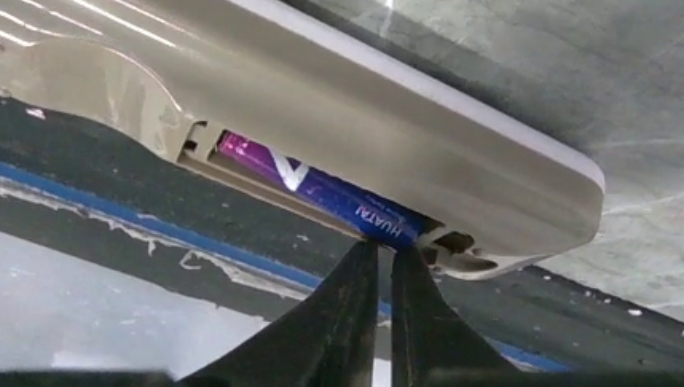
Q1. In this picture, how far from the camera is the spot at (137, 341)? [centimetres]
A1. 37.5

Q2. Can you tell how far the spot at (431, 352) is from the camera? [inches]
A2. 3.3

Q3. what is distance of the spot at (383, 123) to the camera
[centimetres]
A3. 11.6

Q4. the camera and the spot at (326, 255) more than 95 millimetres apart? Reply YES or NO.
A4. YES

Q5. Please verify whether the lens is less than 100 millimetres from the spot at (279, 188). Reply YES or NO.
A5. NO

